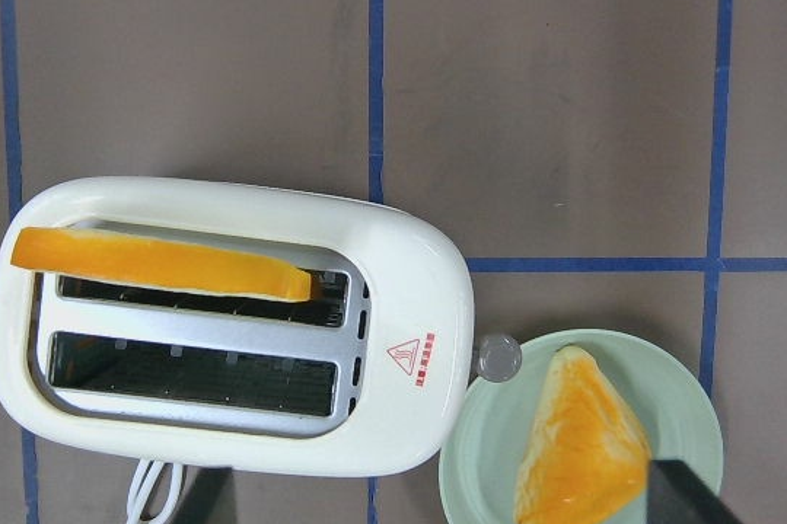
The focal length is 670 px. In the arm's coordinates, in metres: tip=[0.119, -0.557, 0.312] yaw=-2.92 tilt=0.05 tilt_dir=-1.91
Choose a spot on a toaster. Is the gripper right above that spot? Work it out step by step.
Toaster: pixel (343, 382)
Spot straight below the gripper: (406, 344)
Error right in the image ≈ -0.030 m
Error up in the image ≈ -0.018 m
Image right, in the arm's axes = (cos(yaw), sin(yaw)) = (cos(-2.92), sin(-2.92)) = (-0.976, -0.220)
Image up, in the arm's axes = (-sin(yaw), cos(yaw)) = (0.220, -0.976)
Move = error right × image right + error up × image up = -0.030 × (-0.976, -0.220) + (-0.018) × (0.220, -0.976) = (0.025, 0.024) m
New position = tip + move = (0.119, -0.557) + (0.025, 0.024) = (0.144, -0.533) m
Length of the move = √(0.025² + 0.024²) = 0.035 m
Lined up (within 0.02 m)? 0.035 ≥ 0.02, so no
